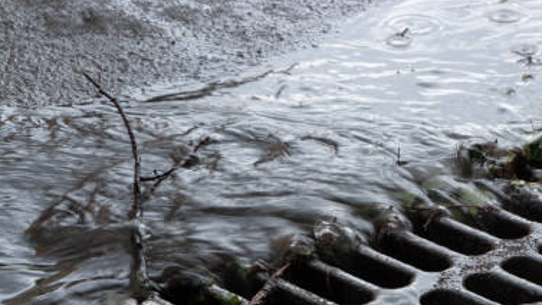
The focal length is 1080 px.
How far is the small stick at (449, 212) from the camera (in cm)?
368.0
